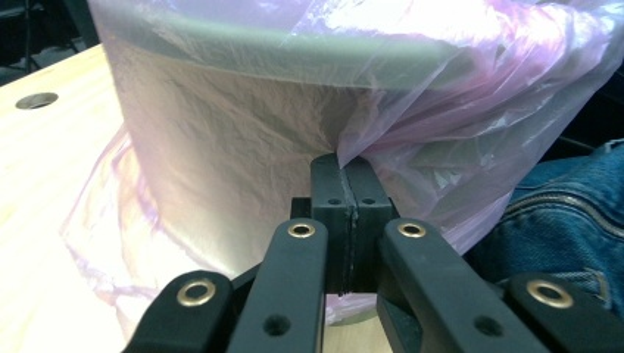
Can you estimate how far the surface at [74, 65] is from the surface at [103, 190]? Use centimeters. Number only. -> 35.4
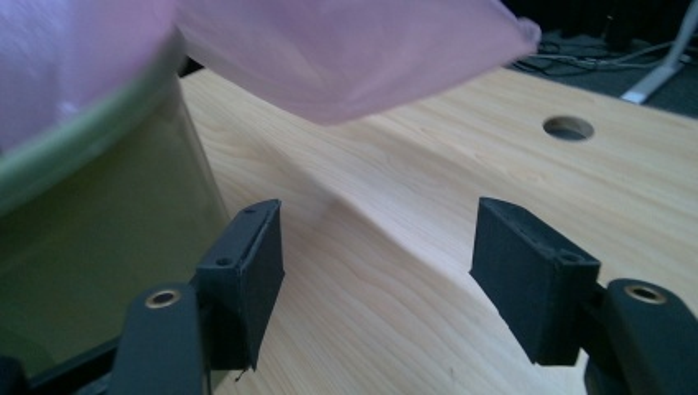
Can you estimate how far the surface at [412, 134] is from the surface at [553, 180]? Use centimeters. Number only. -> 15.5
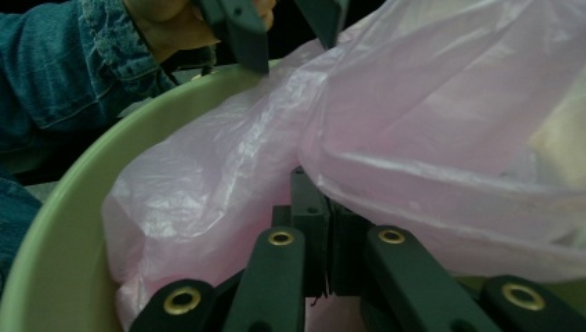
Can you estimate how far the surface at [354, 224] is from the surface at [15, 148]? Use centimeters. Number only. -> 38.4
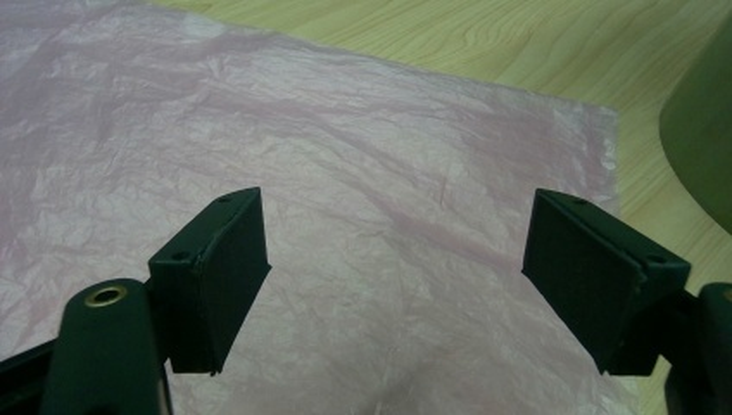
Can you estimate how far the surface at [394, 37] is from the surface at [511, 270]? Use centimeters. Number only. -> 16.9
